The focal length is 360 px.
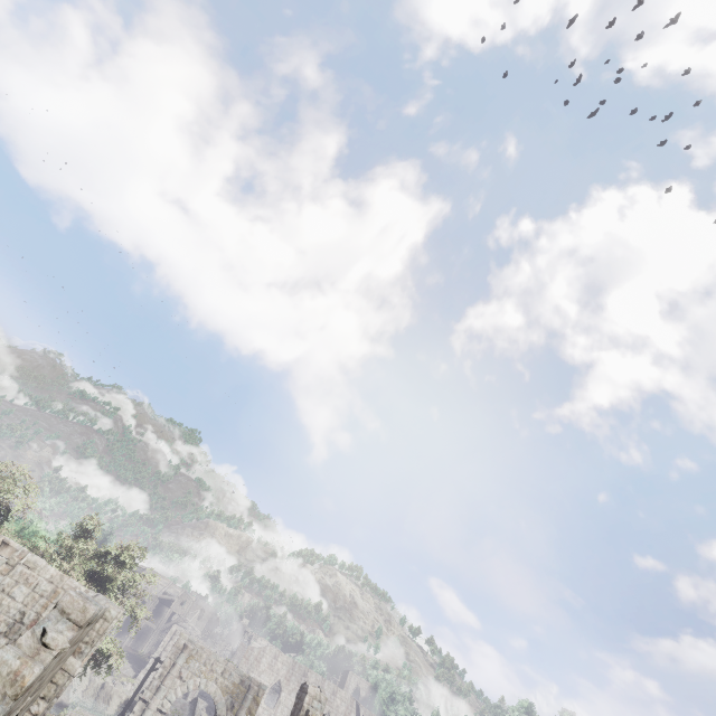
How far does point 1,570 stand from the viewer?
14430 millimetres

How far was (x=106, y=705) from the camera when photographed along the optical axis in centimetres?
3872

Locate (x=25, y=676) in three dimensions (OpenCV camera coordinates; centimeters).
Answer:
(-564, 539, 607)

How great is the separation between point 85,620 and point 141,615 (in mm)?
17674

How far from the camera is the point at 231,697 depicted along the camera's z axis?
25.8 metres

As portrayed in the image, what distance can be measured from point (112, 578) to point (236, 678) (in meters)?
13.4

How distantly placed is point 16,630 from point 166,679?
16225 millimetres

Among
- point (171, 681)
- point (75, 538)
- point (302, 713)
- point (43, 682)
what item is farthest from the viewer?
point (171, 681)

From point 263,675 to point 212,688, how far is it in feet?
109

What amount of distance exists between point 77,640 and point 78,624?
8.23 feet

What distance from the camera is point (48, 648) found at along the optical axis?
7031mm

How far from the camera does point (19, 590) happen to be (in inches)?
571

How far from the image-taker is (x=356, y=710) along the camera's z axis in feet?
183

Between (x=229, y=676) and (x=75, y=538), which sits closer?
(x=75, y=538)

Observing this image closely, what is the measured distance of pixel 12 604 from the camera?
14234mm

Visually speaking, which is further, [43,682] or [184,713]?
[184,713]

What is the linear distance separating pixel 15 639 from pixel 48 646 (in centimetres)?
1113

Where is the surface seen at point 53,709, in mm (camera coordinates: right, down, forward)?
(-24642, 28440, 28938)

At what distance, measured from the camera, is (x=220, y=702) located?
25.4 m

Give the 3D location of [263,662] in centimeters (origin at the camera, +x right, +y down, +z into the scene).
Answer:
(-1363, 4396, 5162)

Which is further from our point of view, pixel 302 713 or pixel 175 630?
pixel 175 630

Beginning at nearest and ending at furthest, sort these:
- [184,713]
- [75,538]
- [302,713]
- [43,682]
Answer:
[43,682]
[302,713]
[75,538]
[184,713]

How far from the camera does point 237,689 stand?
2614 cm
